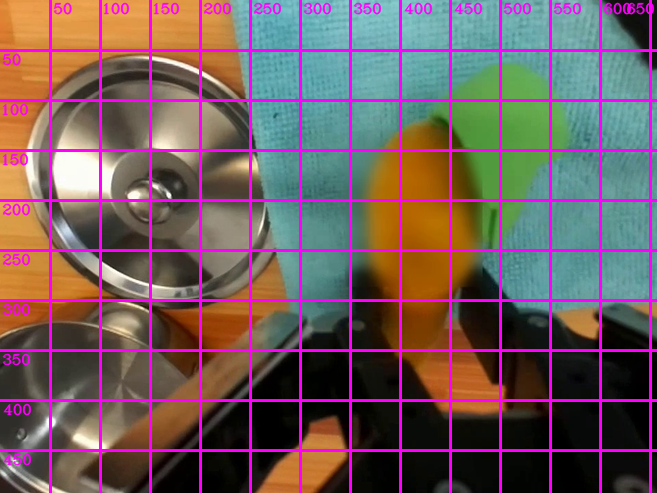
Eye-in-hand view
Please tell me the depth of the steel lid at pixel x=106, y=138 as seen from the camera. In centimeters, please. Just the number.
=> 19
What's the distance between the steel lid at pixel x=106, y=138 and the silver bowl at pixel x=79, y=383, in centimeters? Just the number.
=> 11
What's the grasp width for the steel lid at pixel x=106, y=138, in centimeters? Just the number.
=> 9
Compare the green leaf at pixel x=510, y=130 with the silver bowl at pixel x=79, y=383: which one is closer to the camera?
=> green leaf
